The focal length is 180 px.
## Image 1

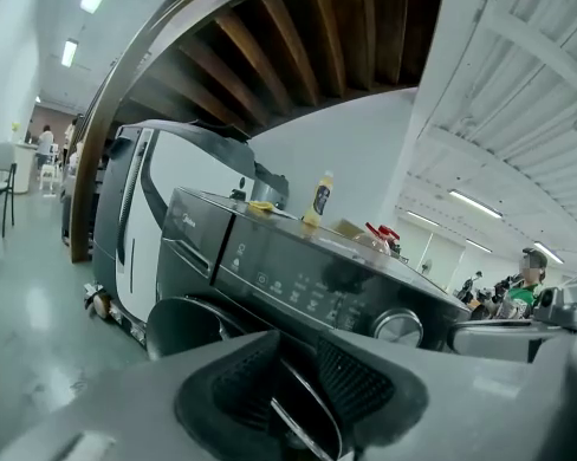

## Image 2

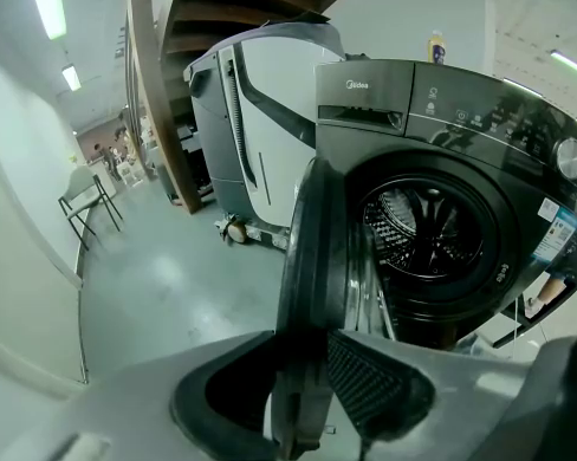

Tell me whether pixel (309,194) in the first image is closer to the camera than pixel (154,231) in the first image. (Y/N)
N
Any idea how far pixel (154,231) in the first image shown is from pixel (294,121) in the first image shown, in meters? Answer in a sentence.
Measured point to point, pixel (154,231) in the first image shown and pixel (294,121) in the first image shown are 1.55 m apart.
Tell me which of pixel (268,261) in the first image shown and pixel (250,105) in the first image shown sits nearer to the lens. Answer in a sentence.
For pixel (268,261) in the first image shown versus pixel (250,105) in the first image shown, closer to the camera is pixel (268,261) in the first image shown.
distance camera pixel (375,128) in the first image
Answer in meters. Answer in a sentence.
Seen from the camera, pixel (375,128) in the first image lies at a depth of 1.30 m.
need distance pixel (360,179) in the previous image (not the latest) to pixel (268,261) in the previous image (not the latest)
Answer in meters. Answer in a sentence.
A straight line from pixel (360,179) in the previous image (not the latest) to pixel (268,261) in the previous image (not the latest) would be 1.35 m long.
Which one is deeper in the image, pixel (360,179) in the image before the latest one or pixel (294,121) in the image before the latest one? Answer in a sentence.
Of pixel (294,121) in the image before the latest one and pixel (360,179) in the image before the latest one, the more distant from the viewpoint is pixel (294,121) in the image before the latest one.
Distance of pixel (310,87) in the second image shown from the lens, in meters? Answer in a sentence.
Pixel (310,87) in the second image shown lies at roughly 0.47 m from the camera.
